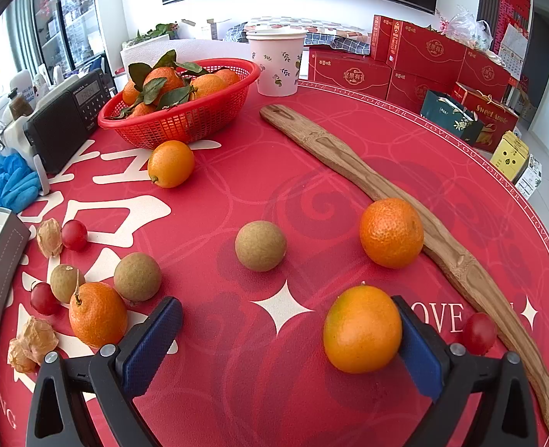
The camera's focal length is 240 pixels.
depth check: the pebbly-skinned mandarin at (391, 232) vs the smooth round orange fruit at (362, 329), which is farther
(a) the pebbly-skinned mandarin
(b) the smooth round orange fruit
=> a
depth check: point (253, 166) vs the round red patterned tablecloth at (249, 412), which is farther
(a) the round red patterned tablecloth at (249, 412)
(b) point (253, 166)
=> b
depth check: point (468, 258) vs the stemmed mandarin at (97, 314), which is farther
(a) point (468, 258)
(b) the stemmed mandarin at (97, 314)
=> a
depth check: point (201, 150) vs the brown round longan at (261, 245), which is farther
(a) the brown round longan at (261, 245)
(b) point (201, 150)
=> b
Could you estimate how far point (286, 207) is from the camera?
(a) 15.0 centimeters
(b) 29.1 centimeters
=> a
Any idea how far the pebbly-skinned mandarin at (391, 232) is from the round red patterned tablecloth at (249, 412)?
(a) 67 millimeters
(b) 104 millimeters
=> b
